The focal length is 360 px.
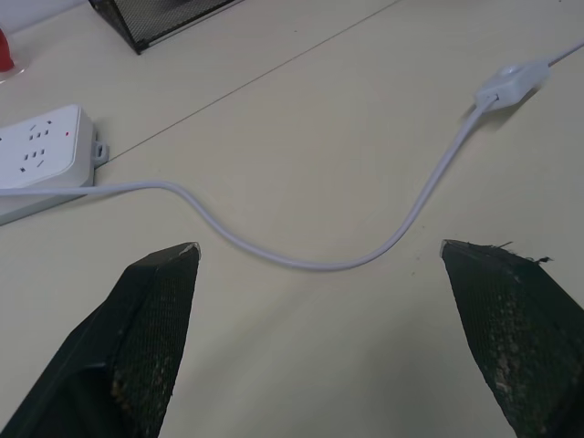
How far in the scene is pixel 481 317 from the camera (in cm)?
8.1

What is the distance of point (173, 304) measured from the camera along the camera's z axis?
3.12 inches

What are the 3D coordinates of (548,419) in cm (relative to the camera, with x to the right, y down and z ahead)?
(4.5, 3.5, 6.2)

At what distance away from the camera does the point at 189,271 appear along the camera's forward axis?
93 millimetres

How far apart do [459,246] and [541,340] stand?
0.108 feet

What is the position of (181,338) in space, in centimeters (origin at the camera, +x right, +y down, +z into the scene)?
(-2.6, 2.8, 8.4)

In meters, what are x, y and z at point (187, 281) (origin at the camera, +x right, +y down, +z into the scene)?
(-0.026, 0.015, 0.091)

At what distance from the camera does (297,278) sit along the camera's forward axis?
201 mm

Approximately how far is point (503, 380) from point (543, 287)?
22 millimetres

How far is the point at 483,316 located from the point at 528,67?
0.250m

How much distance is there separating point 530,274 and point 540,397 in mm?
22

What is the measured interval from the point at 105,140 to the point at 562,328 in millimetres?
344

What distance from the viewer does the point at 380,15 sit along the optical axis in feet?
1.272

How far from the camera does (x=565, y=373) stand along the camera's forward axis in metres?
0.058

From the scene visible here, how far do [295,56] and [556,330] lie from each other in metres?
0.365

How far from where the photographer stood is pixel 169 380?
7.4 centimetres

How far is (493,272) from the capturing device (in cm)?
7.6

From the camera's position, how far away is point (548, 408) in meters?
0.062
